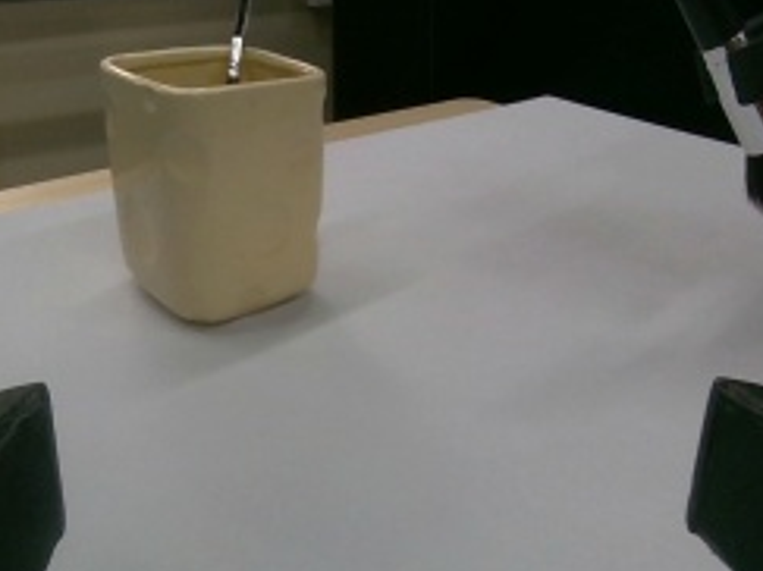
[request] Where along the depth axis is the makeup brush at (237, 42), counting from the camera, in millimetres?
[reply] 330
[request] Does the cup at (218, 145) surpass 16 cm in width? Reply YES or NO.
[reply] NO
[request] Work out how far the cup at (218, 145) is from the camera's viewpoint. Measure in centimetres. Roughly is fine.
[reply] 27
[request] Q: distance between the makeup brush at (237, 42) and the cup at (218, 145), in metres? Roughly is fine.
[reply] 0.09
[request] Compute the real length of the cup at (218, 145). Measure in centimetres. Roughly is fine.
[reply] 14
